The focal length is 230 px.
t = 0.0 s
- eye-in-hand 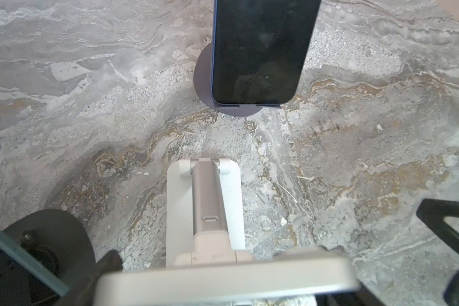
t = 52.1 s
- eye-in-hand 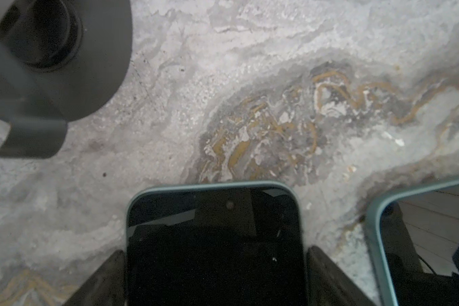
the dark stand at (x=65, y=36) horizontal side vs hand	left
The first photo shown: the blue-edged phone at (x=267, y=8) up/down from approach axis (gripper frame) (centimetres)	8.7 up
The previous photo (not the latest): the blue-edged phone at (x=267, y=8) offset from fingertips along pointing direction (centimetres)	10.4
